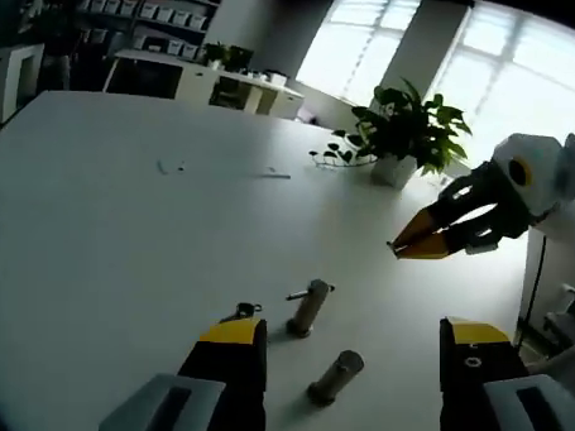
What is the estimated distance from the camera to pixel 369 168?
95.2 centimetres

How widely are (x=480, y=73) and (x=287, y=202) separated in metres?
2.586

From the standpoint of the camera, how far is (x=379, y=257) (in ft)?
1.428

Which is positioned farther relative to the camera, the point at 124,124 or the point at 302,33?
the point at 302,33

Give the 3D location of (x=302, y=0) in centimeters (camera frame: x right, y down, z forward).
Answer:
(2.5, -410.8, 394.7)

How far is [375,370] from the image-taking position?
231 mm

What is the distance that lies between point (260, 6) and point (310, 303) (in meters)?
5.892

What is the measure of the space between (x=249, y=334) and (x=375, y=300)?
0.931 ft

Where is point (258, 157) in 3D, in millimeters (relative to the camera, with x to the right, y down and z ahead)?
(-75, -143, 657)

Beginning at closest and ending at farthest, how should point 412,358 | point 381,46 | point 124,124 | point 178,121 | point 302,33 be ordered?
point 412,358 < point 124,124 < point 178,121 < point 381,46 < point 302,33

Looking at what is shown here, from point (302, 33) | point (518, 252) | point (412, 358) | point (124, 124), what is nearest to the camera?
point (412, 358)

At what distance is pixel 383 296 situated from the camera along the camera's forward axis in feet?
1.128

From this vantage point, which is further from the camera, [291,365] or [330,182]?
[330,182]

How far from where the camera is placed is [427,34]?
214.0 centimetres

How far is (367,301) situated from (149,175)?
15.55 inches

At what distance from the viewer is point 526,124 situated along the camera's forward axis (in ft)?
4.961

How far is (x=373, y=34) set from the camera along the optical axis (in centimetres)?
284.1

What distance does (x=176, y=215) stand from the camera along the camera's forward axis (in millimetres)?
354

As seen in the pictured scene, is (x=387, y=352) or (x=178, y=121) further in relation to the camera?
(x=178, y=121)

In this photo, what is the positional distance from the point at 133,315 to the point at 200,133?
0.564m

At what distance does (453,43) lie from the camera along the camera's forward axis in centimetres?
193.1

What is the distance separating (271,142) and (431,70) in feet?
7.846

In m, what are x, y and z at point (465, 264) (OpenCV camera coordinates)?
(0.405, 0.121, 0.511)
